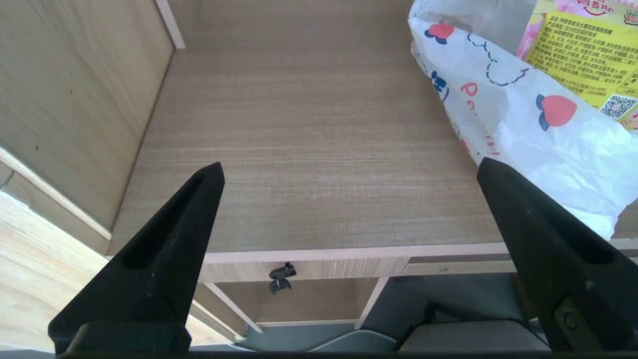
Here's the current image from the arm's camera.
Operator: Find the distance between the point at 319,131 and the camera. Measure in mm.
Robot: 378
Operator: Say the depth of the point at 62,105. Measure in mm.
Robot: 258
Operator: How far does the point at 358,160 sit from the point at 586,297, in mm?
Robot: 289
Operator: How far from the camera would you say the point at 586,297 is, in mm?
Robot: 73
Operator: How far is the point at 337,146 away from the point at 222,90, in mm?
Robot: 169
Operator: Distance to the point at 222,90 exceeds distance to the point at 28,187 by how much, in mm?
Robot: 182
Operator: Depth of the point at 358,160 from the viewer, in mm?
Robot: 356
